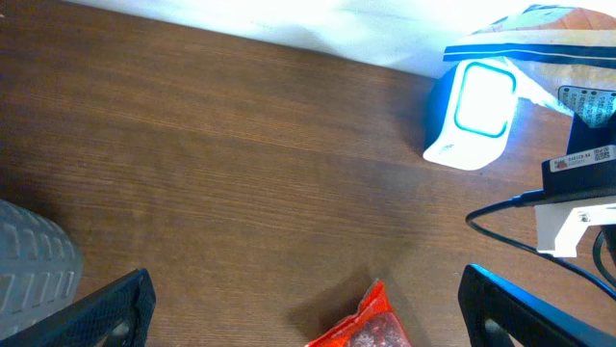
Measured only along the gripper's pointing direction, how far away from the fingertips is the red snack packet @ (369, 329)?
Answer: 15.4 cm
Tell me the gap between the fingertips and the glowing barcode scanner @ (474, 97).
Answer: 38.0 cm
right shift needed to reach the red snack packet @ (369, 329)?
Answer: yes
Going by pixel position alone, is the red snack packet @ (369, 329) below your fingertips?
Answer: yes
